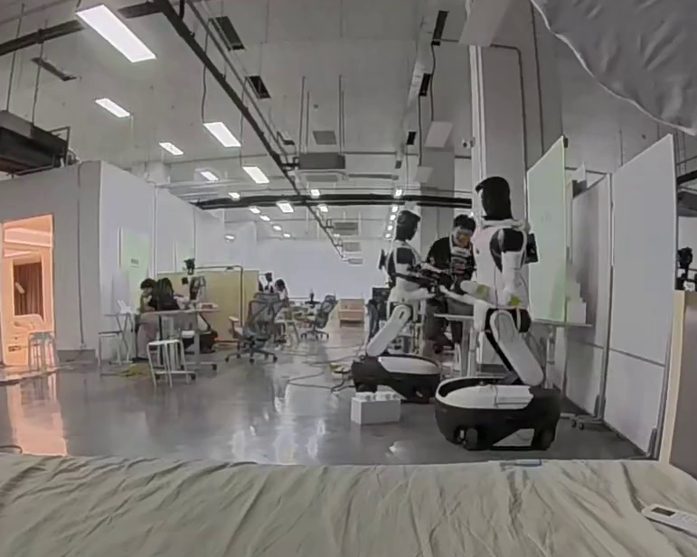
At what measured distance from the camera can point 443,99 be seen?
7400 mm

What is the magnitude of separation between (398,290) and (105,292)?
4.59 meters

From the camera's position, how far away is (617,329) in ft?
10.14

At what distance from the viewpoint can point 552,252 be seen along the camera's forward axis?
3.87 m

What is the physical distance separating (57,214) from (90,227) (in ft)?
2.07

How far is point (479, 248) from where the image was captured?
2946mm

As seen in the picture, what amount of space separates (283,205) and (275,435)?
502.2 cm

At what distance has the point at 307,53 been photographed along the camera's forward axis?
287.54 inches

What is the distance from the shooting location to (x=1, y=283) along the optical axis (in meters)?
6.57

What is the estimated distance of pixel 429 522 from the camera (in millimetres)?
678

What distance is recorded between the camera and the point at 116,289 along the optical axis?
690.9 centimetres

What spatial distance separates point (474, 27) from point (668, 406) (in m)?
4.67

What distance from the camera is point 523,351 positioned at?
2.85 meters

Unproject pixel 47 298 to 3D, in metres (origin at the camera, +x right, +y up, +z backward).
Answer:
(-4.381, -0.048, -6.775)

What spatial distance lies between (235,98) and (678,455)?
691.0 centimetres

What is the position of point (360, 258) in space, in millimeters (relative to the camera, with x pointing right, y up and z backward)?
(172, 299, -7607)

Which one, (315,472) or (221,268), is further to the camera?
(221,268)

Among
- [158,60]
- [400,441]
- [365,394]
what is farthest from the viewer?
[158,60]

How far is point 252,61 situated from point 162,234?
2948 millimetres

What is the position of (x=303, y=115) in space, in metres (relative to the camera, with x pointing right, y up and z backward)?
(-0.700, 2.718, -8.311)

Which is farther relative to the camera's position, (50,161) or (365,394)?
(50,161)

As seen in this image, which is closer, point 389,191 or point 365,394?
point 365,394

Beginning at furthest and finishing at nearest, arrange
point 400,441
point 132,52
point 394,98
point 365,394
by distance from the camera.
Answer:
point 394,98
point 132,52
point 365,394
point 400,441
